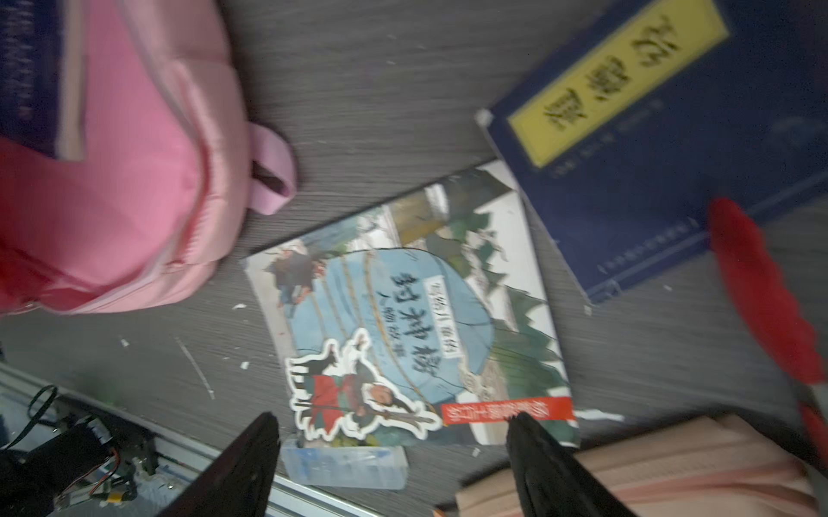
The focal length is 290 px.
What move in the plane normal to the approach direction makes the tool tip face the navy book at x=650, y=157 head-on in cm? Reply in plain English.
12.6 centimetres to the right and 6.5 centimetres up should do it.

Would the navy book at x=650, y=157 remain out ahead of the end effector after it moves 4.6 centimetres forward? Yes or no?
yes

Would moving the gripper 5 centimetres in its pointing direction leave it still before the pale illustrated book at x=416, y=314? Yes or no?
yes

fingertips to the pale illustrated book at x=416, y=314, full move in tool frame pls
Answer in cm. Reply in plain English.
The hand-frame displacement from the fingertips to the pale illustrated book at x=416, y=314 is 0.5 centimetres to the right, 4.6 centimetres down and 12.0 centimetres forward.

